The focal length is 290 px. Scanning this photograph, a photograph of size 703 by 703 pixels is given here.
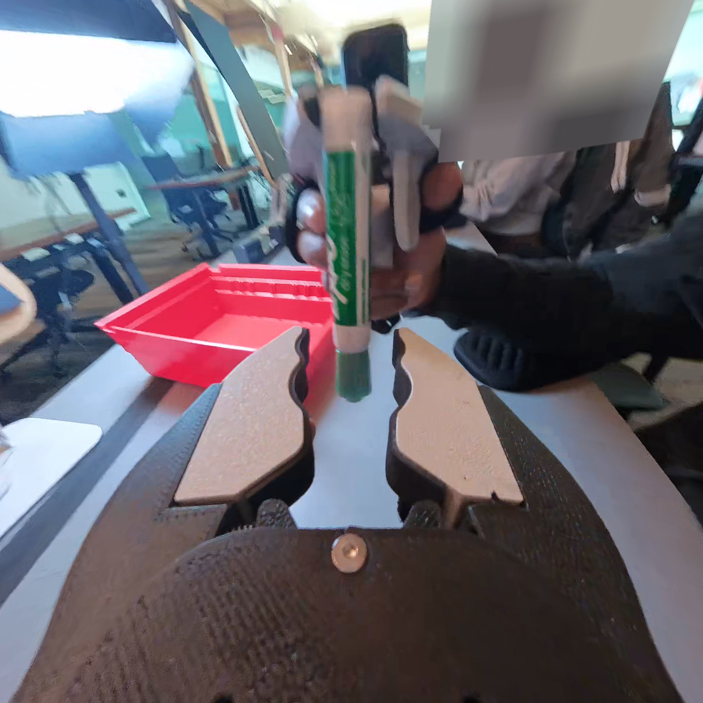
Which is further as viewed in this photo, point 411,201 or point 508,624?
point 411,201

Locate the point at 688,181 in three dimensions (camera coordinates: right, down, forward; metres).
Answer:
(0.674, -0.340, 0.591)

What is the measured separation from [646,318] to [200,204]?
11.572 feet

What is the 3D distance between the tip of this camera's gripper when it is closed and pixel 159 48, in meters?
0.43

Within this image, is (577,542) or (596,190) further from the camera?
(596,190)

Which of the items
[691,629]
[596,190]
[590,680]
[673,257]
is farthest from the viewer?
[596,190]

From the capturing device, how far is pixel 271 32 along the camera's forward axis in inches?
195.41

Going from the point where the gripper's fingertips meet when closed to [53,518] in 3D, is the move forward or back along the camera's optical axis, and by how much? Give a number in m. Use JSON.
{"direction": "forward", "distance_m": 0.153}

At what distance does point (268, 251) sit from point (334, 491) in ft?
2.61

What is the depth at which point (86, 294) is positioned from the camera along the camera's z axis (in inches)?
113.06

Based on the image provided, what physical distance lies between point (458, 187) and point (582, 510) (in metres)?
0.14

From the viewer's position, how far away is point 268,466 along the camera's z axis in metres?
0.07

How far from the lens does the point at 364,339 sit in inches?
4.66

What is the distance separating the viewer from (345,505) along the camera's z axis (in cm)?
27.3

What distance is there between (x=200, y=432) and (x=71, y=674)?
4.3cm

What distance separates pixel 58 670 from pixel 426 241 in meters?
0.21

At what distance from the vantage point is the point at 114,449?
0.36m

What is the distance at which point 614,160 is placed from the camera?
794 millimetres

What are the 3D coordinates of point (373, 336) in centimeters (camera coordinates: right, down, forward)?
(3.5, -2.4, 47.8)

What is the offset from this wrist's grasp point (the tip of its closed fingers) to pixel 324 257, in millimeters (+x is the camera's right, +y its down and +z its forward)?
(-13, -38, 5)

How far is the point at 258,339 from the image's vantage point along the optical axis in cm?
51.2

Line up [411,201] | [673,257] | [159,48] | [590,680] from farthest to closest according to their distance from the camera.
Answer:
[159,48], [673,257], [411,201], [590,680]

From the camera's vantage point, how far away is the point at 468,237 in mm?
787

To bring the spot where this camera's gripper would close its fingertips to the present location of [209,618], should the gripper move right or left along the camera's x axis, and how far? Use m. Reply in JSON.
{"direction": "left", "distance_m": 0.020}

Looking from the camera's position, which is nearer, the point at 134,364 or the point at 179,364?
the point at 179,364

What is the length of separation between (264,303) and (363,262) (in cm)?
46.9

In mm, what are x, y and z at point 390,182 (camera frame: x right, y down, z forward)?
(23, -101, 177)
